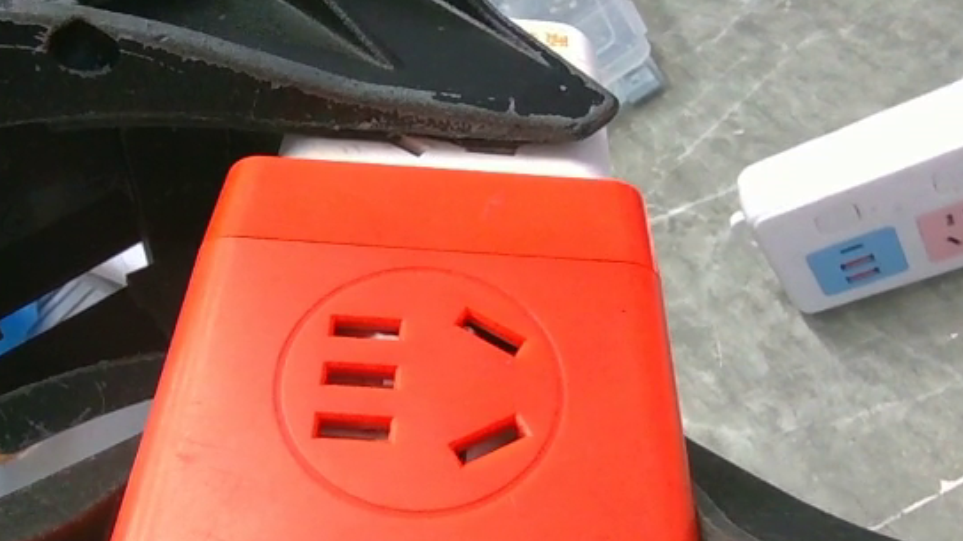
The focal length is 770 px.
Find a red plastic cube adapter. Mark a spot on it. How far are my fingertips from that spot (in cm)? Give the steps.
Where the fingertips would meet: pixel (425, 391), depth ≈ 14.9 cm
Red plastic cube adapter: pixel (407, 520), depth ≈ 7.4 cm
Ahead = object depth − fingertip depth = 7.4 − 14.9 = -7.5 cm
Right of the fingertips ≈ 0.1 cm
Down from the fingertips ≈ 0.3 cm
Straight-line distance = √(ahead² + right² + down²) = √((-7.5)² + 0.1² + 0.3²) = 7.5 cm
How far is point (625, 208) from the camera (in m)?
0.10
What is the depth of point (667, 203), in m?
0.42
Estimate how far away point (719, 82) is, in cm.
43.6
